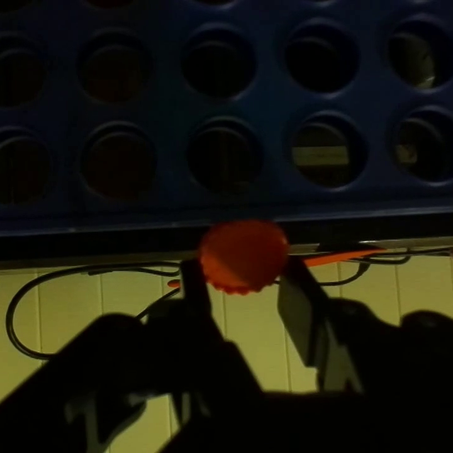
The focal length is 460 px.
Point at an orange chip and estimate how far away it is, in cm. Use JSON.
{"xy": [243, 252], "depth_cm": 15.9}
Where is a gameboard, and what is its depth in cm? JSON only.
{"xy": [167, 112], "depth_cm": 15.4}
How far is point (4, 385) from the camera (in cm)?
59.8
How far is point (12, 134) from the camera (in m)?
0.155
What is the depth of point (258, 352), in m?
0.619
